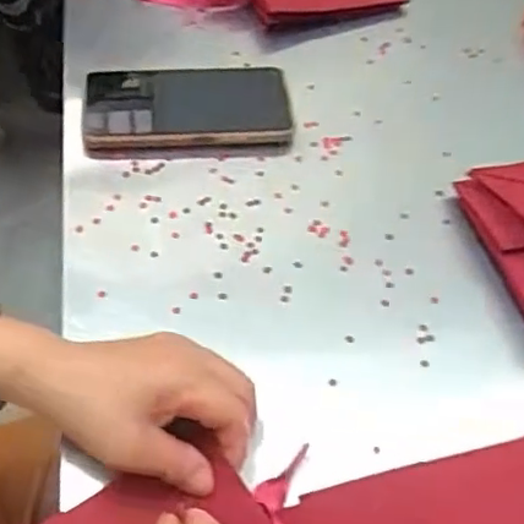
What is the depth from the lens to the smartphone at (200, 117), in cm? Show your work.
Opposite edges: (81, 114), (292, 107)
Actual size across the view ≈ 16.5 cm
Size in the image = √((292 - 81)² + (114 - 107)²) = 211 px
Focal length ≈ 700 px
Depth = focal length × actual size / size in the image = 700 × 16.5 / 211 = 54.7 cm
